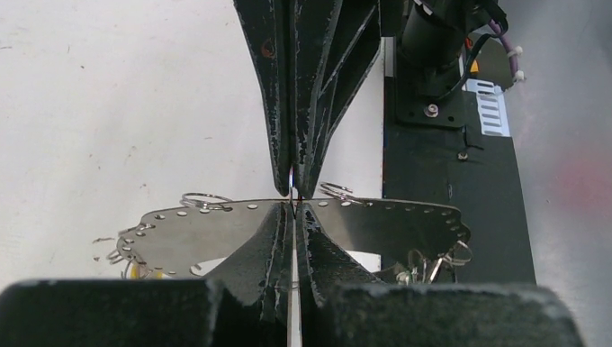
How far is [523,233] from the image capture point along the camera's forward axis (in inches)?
13.55

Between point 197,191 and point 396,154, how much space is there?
18.8cm

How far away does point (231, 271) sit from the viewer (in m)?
0.083

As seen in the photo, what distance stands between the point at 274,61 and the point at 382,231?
83 millimetres

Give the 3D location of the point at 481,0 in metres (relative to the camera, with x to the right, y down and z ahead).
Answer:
(0.146, -0.144, 0.321)

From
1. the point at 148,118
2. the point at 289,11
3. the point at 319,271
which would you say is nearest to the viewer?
the point at 319,271

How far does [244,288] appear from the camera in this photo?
7.1 centimetres

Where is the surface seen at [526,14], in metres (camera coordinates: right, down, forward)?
(0.272, -0.195, 0.476)

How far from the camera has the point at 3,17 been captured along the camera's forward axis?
43.1 centimetres

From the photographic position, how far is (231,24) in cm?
44.3

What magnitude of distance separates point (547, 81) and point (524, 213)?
0.559ft

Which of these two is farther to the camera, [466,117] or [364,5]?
[466,117]

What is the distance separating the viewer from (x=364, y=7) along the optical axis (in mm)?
149

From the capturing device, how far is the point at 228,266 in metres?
0.087

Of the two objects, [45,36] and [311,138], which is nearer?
[311,138]

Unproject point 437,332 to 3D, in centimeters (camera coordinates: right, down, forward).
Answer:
(1.1, 1.3, 3.2)

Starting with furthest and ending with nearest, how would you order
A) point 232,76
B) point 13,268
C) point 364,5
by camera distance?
1. point 232,76
2. point 13,268
3. point 364,5

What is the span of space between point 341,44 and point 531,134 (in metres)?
0.329

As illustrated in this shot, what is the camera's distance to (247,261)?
8.9 cm

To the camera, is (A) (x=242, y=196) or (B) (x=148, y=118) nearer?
(A) (x=242, y=196)

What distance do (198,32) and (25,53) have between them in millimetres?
186

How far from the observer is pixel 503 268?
1.082ft

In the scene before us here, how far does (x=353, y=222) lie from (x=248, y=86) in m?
0.277
